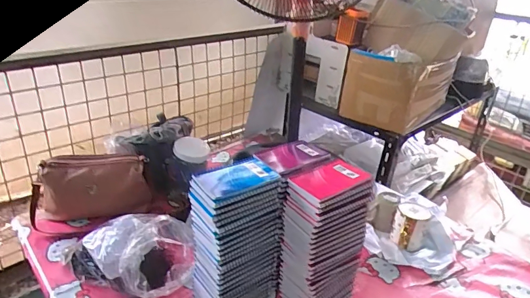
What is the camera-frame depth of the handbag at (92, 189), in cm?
98.7
